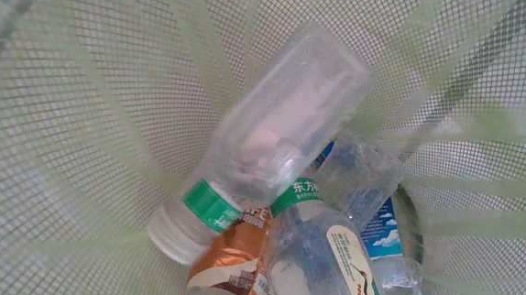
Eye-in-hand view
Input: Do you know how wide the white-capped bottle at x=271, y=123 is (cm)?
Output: 5.7
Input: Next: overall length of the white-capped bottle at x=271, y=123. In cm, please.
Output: 16.9
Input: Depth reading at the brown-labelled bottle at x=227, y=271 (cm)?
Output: 22.2
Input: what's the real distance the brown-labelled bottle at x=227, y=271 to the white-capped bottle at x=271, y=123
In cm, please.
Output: 9.4
